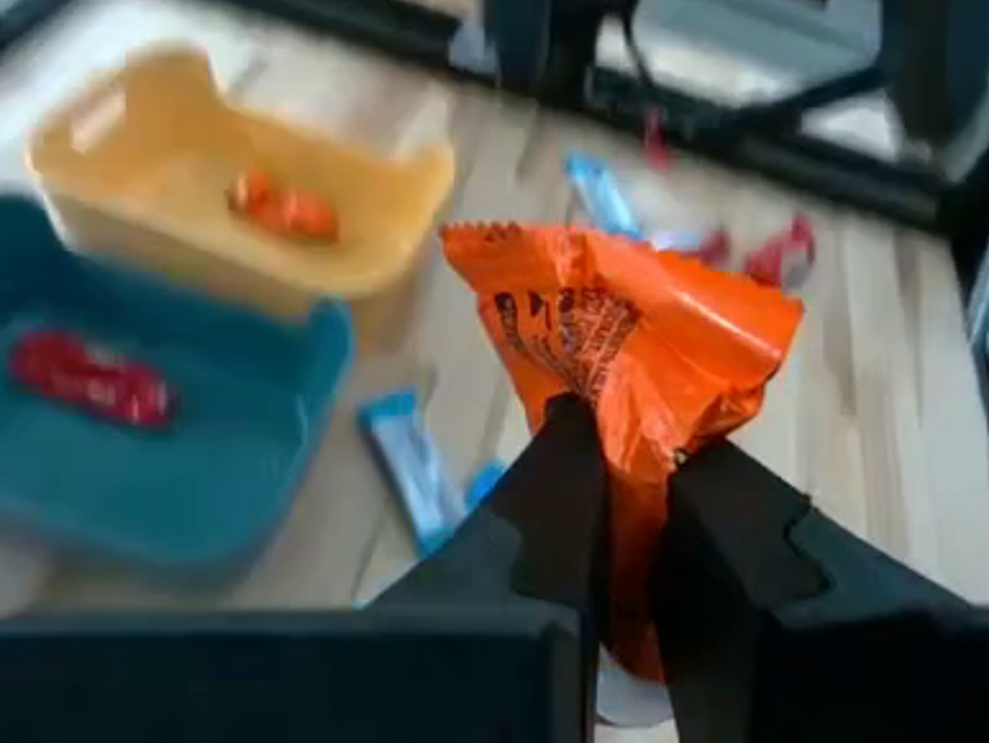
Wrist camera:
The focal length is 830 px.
Input: Quick check: width of the red candy located at (65,370)? Give it in centimeters.
Output: 3.0
Input: What's the span of the red candy located at (65,370) along its longest direction? Give it in centimeters.
Output: 8.5
Input: Which is closer to the camera if you compare the orange bin and the red candy located at (65,370)?
Output: red candy
Input: What's the as-the-crow-flies distance from the orange bin located at (144,149) to the red candy located at (65,370)? Give it in centimeters.
Output: 15.9
